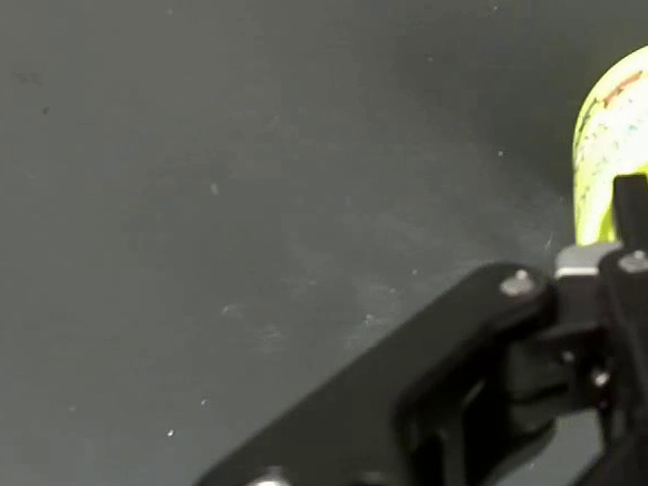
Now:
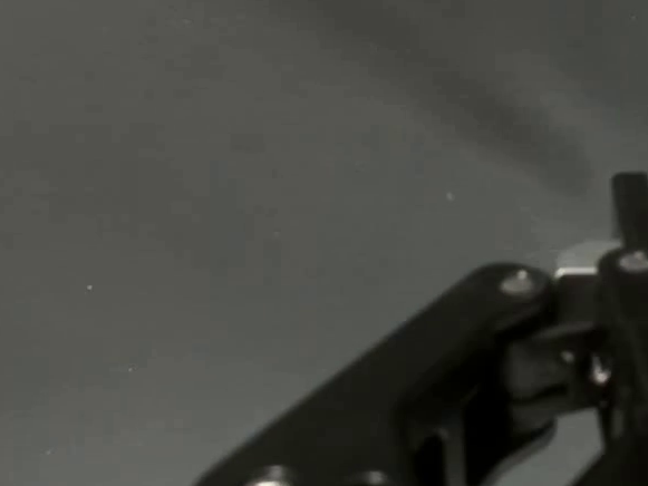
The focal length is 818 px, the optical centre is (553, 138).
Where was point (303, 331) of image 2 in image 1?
[31, 290]
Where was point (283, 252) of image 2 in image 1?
[32, 196]
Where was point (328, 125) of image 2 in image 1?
[109, 76]
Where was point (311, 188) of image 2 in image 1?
[77, 137]
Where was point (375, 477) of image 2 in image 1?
on the gripper
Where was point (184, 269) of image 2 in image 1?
out of view
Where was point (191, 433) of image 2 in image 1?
out of view
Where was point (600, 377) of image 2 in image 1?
on the gripper
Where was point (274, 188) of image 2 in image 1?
[40, 126]
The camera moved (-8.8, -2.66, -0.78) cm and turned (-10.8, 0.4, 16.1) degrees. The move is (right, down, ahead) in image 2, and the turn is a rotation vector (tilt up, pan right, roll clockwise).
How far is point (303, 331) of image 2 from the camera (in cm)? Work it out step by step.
Match in image 1: (31, 290)
Lens distortion: small
Without the rotation = (31, 290) rotated by (10.8, -0.4, -16.1) degrees = (80, 271)
Disparity in x = 80 - 303 = -223 px
Pixels from centre = 80 - 553 = -473 px
Depth = (focal length * move right - pixels from centre * move ahead) / disparity = (818 * (-8.8) - (-473) * (-0.78)) / (-223) = (-7198.4 - 368.94) / (-223) = -7567.34 / (-223) = 33.9 cm
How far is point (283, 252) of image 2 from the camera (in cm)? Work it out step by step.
Match in image 1: (32, 196)
Lens distortion: small
Without the rotation = (32, 196) rotated by (10.8, -0.4, -16.1) degrees = (45, 186)
Disparity in x = 45 - 283 = -238 px
Pixels from centre = 45 - 553 = -508 px
Depth = (focal length * move right - pixels from centre * move ahead) / disparity = (818 * (-8.8) - (-508) * (-0.78)) / (-238) = (-7198.4 - 396.24) / (-238) = -7594.64 / (-238) = 31.9 cm
